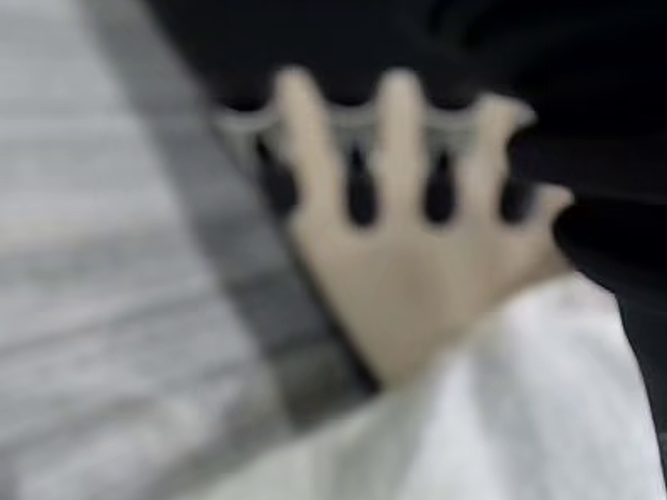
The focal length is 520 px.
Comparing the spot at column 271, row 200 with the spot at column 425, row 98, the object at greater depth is the spot at column 271, row 200.
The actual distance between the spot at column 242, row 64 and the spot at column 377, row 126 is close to 4.0 centimeters.
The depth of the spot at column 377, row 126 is 12.1 centimeters.
